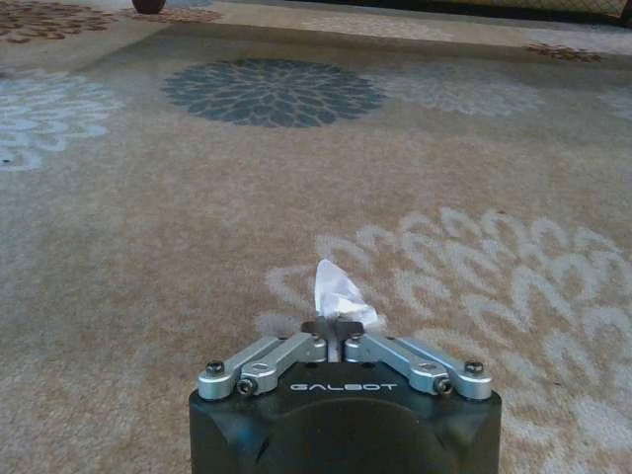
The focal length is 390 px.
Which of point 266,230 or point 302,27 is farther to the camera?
point 302,27

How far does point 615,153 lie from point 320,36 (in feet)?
2.556

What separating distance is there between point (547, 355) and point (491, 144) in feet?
1.164

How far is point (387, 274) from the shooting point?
1.024 feet

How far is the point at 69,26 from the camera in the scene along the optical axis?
0.956 metres

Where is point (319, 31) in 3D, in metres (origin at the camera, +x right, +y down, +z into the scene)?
(0.024, -0.591, 1.093)

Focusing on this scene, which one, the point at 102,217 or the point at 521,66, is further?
the point at 521,66

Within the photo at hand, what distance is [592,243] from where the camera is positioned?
1.187 feet

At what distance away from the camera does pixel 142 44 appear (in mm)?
856

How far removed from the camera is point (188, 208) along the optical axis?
0.369 m

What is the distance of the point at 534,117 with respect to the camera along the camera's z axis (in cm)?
62.9

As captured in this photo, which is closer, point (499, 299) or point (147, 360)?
point (147, 360)

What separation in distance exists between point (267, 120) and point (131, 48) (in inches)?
18.94

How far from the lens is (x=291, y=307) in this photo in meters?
0.280

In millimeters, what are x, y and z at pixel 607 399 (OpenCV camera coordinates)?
(181, 98, 234)

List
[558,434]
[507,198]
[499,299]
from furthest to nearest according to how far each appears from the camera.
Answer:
[507,198], [499,299], [558,434]

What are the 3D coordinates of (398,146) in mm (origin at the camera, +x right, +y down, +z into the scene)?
(114, -121, 505)

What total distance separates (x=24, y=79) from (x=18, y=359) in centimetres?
60.0

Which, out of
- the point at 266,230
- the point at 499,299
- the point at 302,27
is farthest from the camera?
the point at 302,27

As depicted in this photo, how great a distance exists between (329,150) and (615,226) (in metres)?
0.317

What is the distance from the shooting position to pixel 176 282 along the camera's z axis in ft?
0.959

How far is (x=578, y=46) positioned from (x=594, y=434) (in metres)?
1.310

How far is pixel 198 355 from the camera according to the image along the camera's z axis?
243 millimetres
